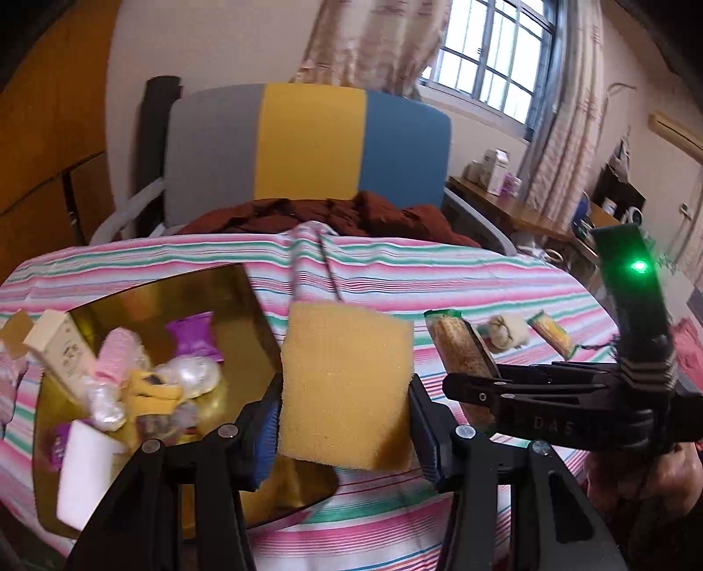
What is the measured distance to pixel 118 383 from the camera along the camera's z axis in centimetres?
19.1

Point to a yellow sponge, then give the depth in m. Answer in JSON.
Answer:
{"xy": [345, 387], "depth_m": 0.102}

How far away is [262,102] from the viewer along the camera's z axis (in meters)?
0.72

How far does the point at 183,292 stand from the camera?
296 mm

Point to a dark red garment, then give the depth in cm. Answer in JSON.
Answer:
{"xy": [343, 215], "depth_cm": 78.9}

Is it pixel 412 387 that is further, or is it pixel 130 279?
pixel 130 279

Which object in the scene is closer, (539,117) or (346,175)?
(346,175)

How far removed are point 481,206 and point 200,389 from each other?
1.20 m

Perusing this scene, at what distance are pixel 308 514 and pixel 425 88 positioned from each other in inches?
59.51

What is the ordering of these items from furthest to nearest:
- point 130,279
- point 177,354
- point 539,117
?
point 539,117
point 130,279
point 177,354

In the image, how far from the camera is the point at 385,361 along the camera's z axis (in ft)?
0.36

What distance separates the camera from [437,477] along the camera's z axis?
65mm

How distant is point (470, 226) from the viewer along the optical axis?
863mm

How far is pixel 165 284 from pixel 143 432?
0.19 meters

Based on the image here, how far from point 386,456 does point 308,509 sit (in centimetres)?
9.5

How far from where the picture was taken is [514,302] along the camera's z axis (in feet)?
1.45

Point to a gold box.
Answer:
(246, 303)

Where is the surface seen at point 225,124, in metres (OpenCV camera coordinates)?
(-0.424, -0.648, 0.730)

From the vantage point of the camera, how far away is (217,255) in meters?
0.41

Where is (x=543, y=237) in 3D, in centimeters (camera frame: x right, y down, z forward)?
(93.9, -33.0, 100.4)
